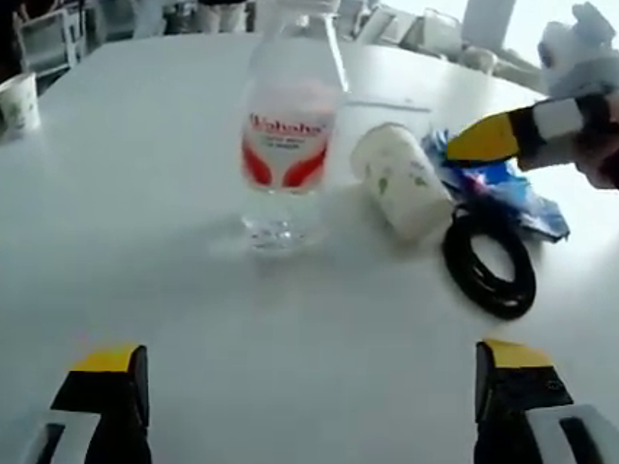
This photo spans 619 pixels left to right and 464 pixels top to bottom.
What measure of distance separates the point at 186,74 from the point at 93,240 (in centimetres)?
40.1

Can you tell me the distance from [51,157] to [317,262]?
0.329m

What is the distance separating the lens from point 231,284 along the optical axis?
0.646 ft

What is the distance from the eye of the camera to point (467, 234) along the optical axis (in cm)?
25.2

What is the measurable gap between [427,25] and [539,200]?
2102mm

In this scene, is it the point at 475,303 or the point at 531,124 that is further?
the point at 475,303

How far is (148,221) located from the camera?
0.222 metres

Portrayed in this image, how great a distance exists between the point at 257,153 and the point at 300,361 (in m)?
0.119

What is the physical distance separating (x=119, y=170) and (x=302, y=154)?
0.698 feet

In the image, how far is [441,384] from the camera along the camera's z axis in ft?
0.542

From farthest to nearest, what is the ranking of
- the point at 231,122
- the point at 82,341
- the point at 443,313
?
1. the point at 231,122
2. the point at 443,313
3. the point at 82,341

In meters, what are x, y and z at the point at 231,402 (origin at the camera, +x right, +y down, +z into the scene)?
(-0.041, 0.092, 0.144)

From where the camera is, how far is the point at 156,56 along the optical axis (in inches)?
21.88

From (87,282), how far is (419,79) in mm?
783

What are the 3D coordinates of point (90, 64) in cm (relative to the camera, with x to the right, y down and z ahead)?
(-52.3, -39.3, 51.5)

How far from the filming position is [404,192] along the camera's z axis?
222mm

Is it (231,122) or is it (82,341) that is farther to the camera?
(231,122)

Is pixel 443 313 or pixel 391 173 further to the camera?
pixel 391 173

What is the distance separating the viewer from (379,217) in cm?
26.8

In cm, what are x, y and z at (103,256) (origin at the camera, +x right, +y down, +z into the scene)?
(-15.2, 2.0, 19.1)

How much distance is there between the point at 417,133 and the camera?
0.419 m

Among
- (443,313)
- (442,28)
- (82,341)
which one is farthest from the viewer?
(442,28)

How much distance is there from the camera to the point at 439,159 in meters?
0.335
